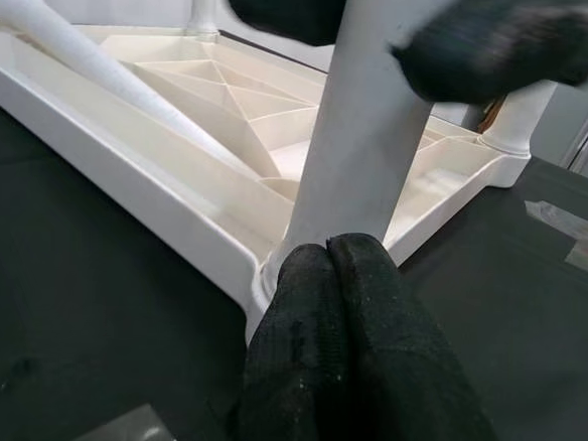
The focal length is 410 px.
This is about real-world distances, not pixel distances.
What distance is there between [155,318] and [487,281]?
0.213m

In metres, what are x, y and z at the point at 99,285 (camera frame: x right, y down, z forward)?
(-0.092, 0.031, 0.198)

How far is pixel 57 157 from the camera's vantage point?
0.280 meters

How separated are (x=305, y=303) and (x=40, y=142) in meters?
0.297

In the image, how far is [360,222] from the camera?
135 millimetres

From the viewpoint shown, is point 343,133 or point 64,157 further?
point 64,157

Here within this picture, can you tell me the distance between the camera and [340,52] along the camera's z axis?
0.375ft

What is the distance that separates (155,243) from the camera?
22.7 cm

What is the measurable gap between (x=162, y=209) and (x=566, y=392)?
0.220 metres

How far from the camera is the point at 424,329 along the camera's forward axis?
0.202 ft

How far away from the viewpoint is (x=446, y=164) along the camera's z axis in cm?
41.2

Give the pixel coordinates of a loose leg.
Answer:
(80, 55)

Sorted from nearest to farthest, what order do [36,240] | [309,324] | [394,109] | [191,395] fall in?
[309,324], [394,109], [191,395], [36,240]

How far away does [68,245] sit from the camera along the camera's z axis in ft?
0.709

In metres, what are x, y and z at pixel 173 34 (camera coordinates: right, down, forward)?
(-0.135, -0.209, 0.463)

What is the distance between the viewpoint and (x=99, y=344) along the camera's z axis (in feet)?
0.565

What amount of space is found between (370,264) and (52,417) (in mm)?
133

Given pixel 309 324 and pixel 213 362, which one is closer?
pixel 309 324
